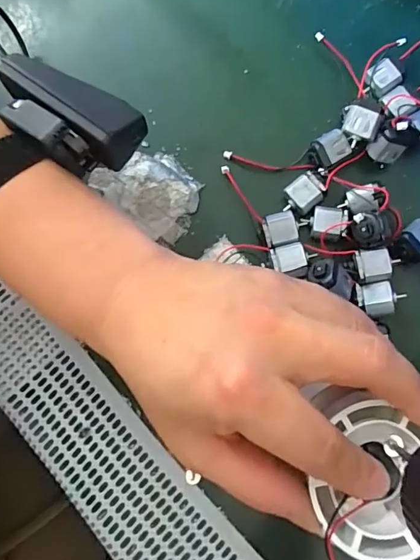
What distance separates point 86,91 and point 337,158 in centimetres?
14.2

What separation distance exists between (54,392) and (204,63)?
219 millimetres

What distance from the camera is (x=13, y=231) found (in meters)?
0.204

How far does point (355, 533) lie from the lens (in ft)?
0.580

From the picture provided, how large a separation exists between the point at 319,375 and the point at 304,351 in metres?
0.010

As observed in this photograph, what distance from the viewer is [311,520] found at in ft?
0.592

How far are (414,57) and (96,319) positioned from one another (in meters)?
0.247

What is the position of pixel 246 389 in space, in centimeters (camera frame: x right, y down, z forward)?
(1.3, 3.3, 15.2)

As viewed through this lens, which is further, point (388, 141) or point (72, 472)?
point (72, 472)

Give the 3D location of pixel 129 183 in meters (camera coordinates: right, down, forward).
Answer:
(-0.048, -0.061, 0.282)

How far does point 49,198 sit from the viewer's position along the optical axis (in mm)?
207

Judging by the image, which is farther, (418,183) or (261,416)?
(418,183)

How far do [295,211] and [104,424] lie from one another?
0.515ft

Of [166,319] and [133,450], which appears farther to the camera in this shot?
[133,450]

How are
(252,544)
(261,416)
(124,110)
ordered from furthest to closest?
(252,544) → (124,110) → (261,416)

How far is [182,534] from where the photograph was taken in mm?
264

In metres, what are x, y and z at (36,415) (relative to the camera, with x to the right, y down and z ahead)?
(-0.090, 0.068, 0.275)

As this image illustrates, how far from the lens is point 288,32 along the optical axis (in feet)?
0.911

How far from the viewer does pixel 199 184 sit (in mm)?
278

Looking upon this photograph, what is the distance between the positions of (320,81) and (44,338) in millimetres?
227

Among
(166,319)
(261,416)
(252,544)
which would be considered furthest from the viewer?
(252,544)

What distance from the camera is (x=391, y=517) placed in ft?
0.600

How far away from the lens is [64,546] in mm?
326
